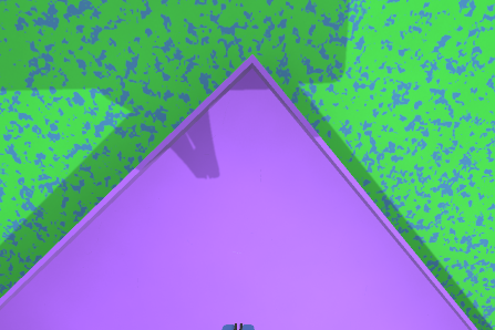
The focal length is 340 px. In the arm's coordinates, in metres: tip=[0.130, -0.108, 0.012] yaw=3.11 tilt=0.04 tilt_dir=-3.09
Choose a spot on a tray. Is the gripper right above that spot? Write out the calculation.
Tray: at (245, 260)
Spot straight below the gripper: (243, 251)
Offset right in the image: about 0.001 m
Offset up in the image: about -0.006 m
Image right, in the arm's axes = (cos(yaw), sin(yaw)) = (cos(3.11), sin(3.11)) = (-1.000, 0.032)
Image up, in the arm's axes = (-sin(yaw), cos(yaw)) = (-0.032, -1.000)
Move = offset right * image right + offset up * image up = 0.001 * (-1.000, 0.032) + (-0.006) * (-0.032, -1.000) = (-0.001, 0.006) m
New position = tip + move = (0.130, -0.108) + (-0.001, 0.006) = (0.129, -0.102) m
Distance to move = sqrt((-0.001)^2 + 0.006^2) = 0.006 m
Lined up (within 0.02 m)? 0.006 < 0.02, so yes
